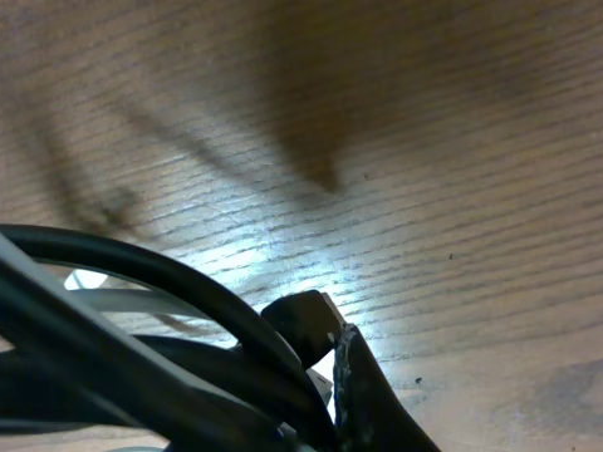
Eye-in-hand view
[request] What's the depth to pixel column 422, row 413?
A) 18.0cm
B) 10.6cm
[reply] A
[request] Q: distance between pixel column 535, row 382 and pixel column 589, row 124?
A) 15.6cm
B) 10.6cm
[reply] B
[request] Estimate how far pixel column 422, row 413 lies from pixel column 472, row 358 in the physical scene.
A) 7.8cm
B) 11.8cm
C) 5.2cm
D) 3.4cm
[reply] D
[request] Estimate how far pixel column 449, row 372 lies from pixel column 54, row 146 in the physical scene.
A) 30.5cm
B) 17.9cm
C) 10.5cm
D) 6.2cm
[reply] B
